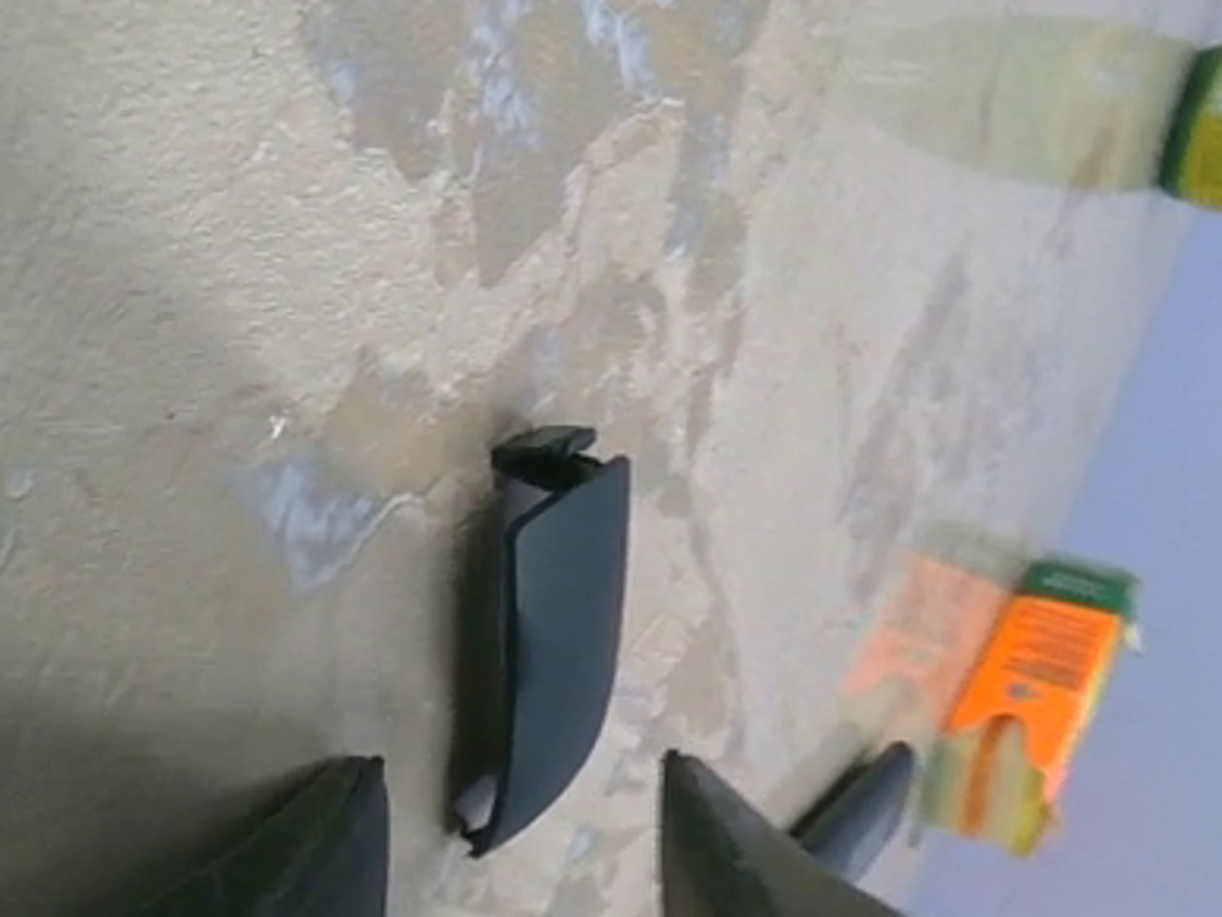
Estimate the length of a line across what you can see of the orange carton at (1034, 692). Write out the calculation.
True size ≈ 13.7 cm
Opposite edges: (971, 837), (1090, 565)
Size in the image = √((1090 - 971)² + (837 - 565)²) = 297 px
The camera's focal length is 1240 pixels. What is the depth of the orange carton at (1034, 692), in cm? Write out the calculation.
Depth = focal length · true size / size in the image = 1240 · 13.7 / 297 = 57.2 cm
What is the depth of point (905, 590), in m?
0.38
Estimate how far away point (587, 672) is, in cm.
17.2
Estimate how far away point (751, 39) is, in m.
0.17
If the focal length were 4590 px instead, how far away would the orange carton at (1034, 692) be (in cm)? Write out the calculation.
Depth = focal length · true size / size in the image = 4590 · 13.7 / 297 = 211.7 cm
